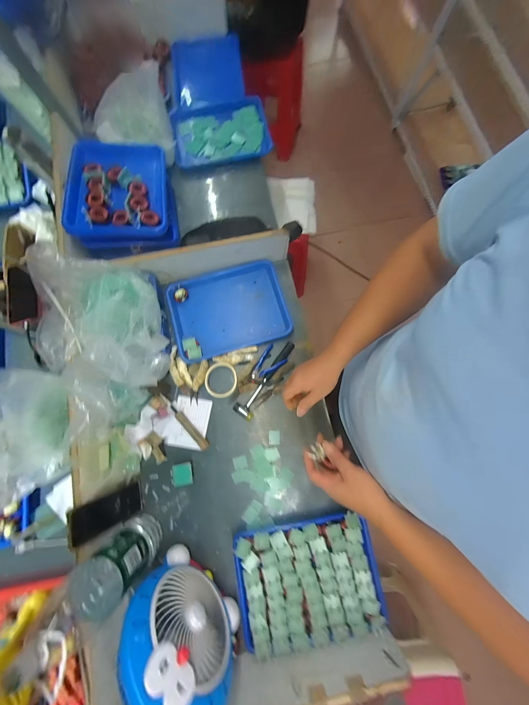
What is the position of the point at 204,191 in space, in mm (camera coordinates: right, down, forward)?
(-211, -570, 852)

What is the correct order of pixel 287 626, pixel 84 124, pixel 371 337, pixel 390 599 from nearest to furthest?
pixel 371 337
pixel 287 626
pixel 84 124
pixel 390 599

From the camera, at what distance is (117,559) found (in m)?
0.463

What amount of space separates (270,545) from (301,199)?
51.42 inches

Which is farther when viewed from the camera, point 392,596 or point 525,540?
point 392,596

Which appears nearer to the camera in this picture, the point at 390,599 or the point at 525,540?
the point at 525,540

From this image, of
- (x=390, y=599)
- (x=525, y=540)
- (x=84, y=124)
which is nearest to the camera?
(x=525, y=540)

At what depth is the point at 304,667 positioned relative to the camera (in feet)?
1.718

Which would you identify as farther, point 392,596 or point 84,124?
point 392,596

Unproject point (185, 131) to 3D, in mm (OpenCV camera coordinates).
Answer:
(-296, -825, 899)

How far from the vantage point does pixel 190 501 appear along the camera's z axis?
64.7 cm

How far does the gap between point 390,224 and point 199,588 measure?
2.028m

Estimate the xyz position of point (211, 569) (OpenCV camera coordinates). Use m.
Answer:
(-0.133, 0.544, 0.604)

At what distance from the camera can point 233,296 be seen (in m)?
0.744

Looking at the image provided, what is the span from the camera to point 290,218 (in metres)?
1.093

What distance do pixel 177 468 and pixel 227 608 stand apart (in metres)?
0.333

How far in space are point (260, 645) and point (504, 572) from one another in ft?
2.049

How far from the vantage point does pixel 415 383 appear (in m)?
0.278

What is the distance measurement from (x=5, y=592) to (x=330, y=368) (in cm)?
96.0

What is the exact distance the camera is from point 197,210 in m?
0.855

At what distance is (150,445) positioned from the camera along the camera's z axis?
2.124ft

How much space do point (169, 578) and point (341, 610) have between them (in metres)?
0.396

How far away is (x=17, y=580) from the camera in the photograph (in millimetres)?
599
